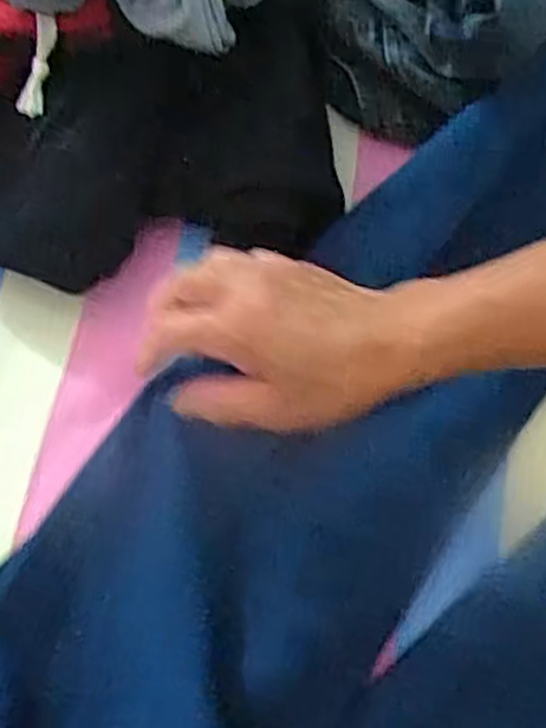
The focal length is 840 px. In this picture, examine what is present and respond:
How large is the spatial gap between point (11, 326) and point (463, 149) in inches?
11.56

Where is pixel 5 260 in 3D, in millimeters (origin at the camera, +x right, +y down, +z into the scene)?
(-160, -63, 519)

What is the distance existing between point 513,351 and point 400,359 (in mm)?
48

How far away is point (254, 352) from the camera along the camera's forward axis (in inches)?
14.51

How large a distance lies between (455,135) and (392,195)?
5.2 centimetres

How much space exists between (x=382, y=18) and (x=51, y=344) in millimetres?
286

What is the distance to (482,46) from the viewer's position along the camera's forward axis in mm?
484

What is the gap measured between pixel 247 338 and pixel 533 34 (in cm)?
27.7

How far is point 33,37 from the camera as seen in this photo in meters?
0.522

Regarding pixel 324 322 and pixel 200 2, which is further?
pixel 200 2

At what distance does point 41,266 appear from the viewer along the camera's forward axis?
516 mm

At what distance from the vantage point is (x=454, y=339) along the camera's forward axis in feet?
1.148

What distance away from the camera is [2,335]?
52.0cm

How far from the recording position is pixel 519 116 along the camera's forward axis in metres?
0.499

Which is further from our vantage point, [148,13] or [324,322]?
[148,13]

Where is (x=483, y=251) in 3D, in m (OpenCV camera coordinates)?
(0.132, -0.071, 0.511)

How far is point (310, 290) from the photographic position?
0.378 metres

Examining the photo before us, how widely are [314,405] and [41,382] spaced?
212mm

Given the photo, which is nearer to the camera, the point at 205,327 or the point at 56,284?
the point at 205,327

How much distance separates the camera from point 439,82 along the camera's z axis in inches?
20.13

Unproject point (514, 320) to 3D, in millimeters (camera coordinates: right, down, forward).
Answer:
(100, -18, 338)
